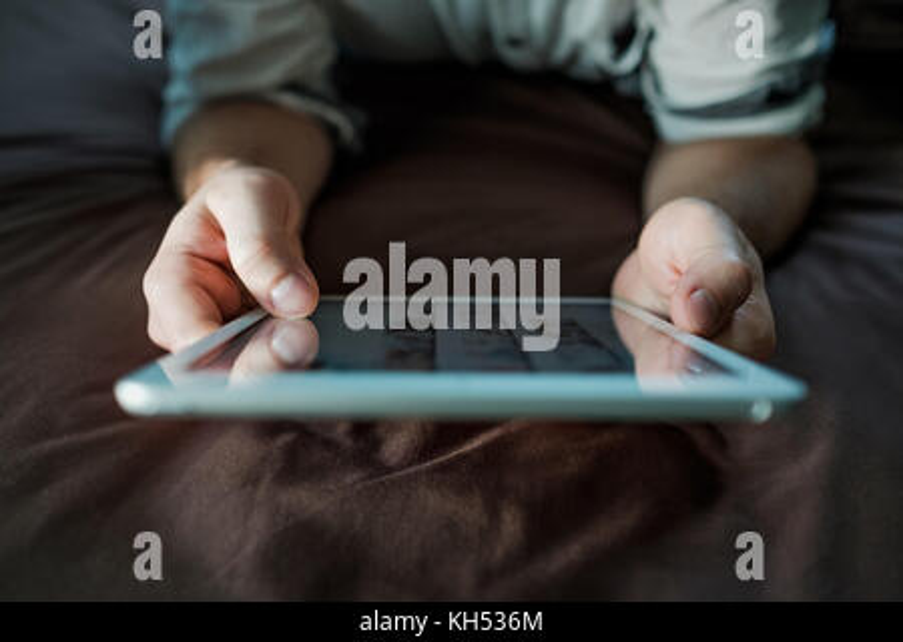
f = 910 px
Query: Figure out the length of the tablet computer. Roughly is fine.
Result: 9 inches
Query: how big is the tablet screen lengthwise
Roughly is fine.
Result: 8 inches
